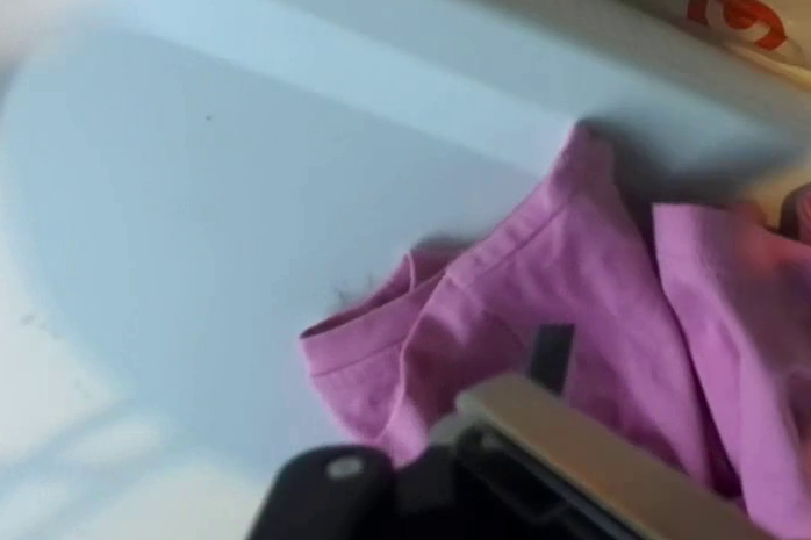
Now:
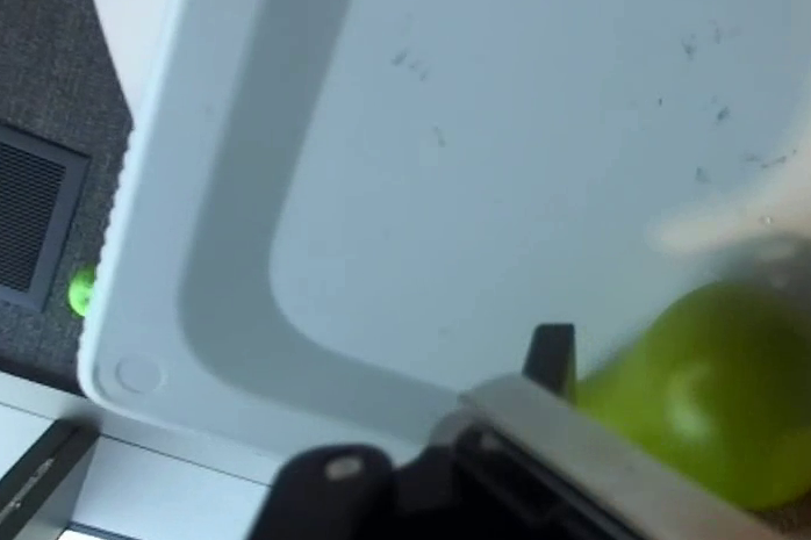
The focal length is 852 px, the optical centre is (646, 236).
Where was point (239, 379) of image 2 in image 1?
out of view
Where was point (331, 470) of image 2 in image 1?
on the gripper
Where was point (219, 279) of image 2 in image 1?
out of view
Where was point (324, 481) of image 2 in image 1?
on the gripper
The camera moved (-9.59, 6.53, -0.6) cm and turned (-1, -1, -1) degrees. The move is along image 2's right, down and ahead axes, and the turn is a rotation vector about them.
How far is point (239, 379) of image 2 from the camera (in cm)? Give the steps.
Same point in image 1: out of view, so can't triangulate
Depth ≈ 26.1 cm
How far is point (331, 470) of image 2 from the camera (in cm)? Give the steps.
Same point in image 1: it moves with the camera, so can't triangulate
Depth ≈ 10.0 cm
